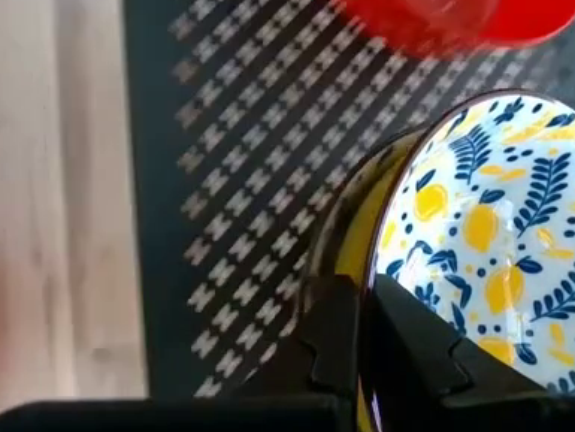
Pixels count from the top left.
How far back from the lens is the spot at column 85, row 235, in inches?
11.9in
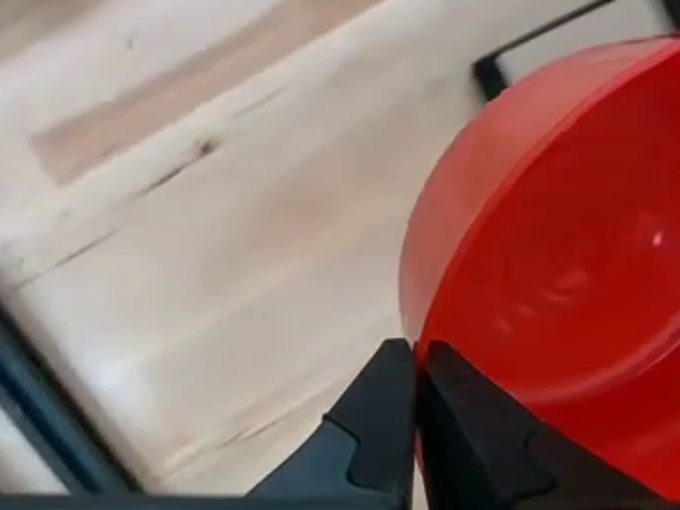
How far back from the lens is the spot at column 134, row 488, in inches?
11.8in
